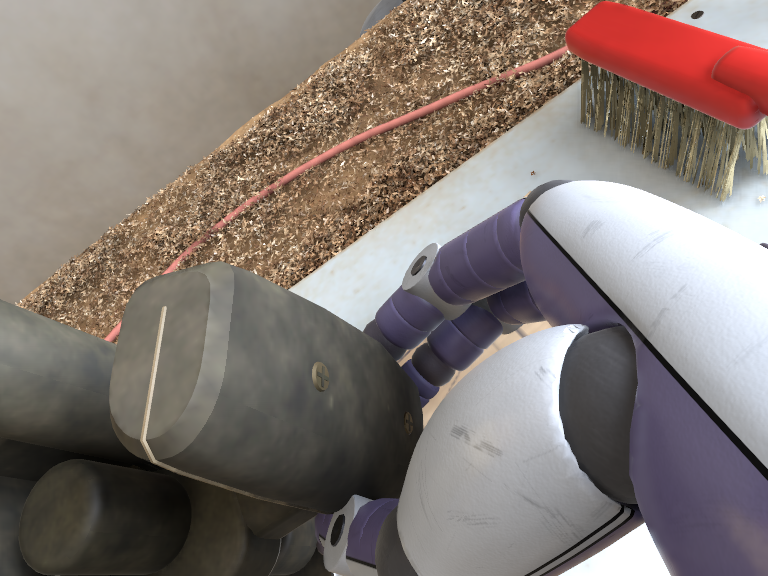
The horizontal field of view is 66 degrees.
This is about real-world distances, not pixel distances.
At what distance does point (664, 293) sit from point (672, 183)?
27.9 centimetres

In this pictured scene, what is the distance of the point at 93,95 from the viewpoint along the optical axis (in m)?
1.975

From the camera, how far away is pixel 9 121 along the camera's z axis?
193.9cm

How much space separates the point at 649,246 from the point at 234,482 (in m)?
0.088

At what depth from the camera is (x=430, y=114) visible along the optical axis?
0.486 meters

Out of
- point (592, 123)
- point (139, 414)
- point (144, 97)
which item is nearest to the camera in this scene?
point (139, 414)

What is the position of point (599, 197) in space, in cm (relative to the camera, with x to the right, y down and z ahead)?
(4.0, -1.7, 11.0)

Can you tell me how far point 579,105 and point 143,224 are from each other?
45.4 centimetres

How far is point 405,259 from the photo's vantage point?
15.43 inches

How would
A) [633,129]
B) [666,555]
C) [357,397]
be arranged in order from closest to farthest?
[666,555] < [357,397] < [633,129]

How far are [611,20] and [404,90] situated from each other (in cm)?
22.5

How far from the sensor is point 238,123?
2211 mm

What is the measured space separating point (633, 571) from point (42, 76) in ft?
7.148

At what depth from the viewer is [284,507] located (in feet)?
0.544

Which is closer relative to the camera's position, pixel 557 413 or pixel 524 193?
pixel 557 413

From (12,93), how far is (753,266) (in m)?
2.277

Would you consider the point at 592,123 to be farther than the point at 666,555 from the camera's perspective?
Yes

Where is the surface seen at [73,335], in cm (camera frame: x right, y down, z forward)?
(-8.1, 1.2, 15.4)

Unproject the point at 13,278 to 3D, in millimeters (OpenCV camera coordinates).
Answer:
(-1439, -37, 2304)

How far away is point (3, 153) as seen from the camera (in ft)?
6.549

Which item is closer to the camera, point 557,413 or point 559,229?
point 557,413

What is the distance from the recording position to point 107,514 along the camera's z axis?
0.148 m

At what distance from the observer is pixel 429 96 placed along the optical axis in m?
0.494
